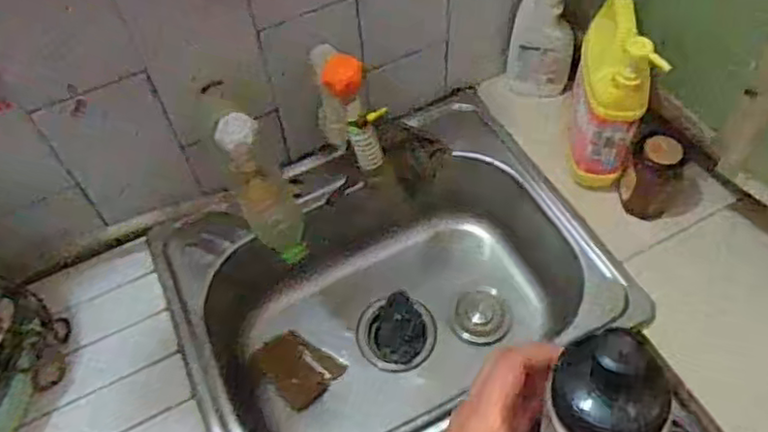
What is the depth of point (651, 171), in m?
0.755
